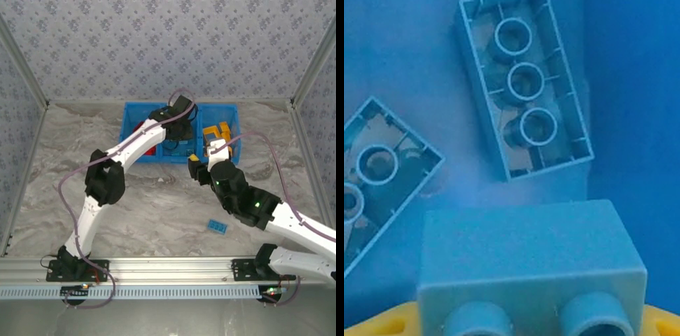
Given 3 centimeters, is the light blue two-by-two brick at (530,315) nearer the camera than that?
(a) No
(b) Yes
a
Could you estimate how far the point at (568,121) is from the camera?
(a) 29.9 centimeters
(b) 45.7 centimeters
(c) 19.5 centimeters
c
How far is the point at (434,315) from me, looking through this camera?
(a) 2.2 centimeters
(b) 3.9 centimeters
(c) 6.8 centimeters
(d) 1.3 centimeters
c
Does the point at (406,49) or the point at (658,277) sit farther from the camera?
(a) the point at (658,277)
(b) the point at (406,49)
b
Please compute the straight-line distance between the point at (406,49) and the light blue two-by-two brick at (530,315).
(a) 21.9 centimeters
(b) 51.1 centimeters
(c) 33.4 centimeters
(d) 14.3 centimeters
d
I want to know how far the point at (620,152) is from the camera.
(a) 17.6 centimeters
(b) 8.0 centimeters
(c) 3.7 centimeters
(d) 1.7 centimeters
a
